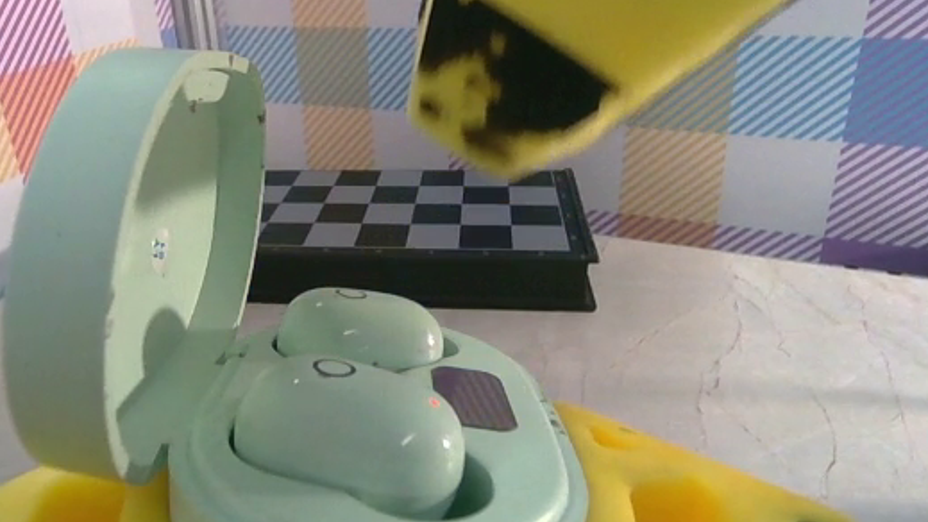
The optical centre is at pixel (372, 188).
Express the location of the earbud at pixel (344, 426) relative to the camera as a 3D vector in millimetres, with the axes being x right, y down, z forward.
(-2, 19, 57)
how far is the lid from the camera along each axis (x right, y down, z forward)? give three numbers in millimetres.
(-21, 16, 53)
